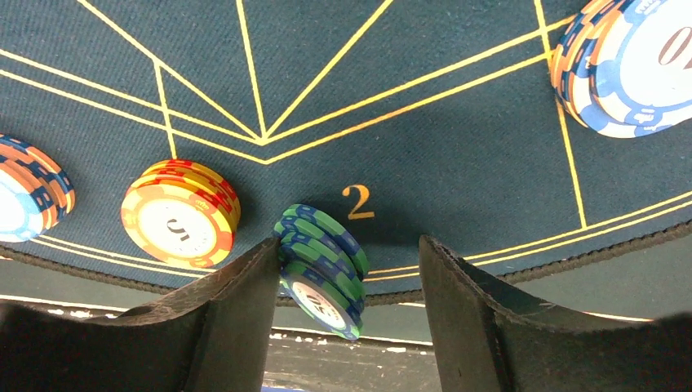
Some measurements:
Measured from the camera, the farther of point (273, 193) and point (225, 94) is point (273, 193).
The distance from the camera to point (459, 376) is 9.2 cm.
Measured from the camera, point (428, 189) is 13.3 cm away.
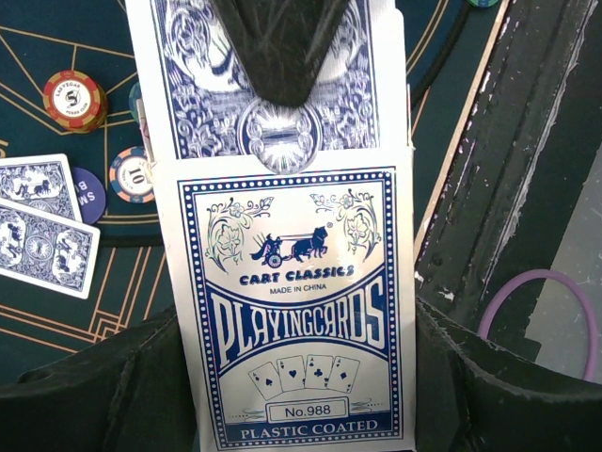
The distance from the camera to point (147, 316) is 33.9 cm.
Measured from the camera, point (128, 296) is 33.8 cm away.
